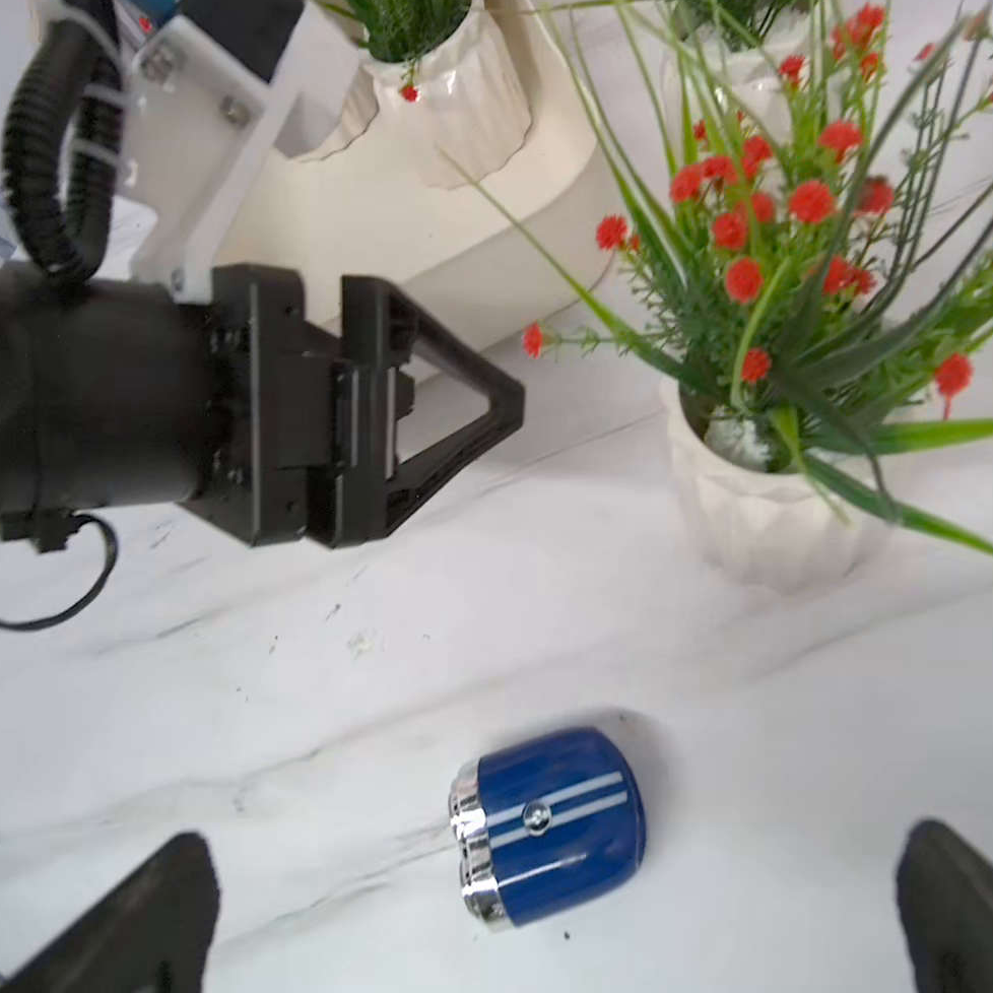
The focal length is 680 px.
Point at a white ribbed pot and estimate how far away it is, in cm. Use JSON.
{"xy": [464, 122], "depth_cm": 42.0}
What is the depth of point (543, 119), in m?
0.454
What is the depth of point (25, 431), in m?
0.148
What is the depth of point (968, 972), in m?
0.083
